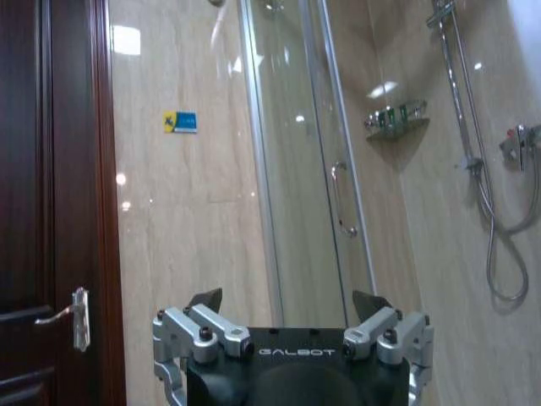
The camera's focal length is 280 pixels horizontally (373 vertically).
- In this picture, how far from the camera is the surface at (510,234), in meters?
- 1.13m
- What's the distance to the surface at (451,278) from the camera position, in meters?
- 1.32m
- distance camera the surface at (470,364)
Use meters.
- 1.25m
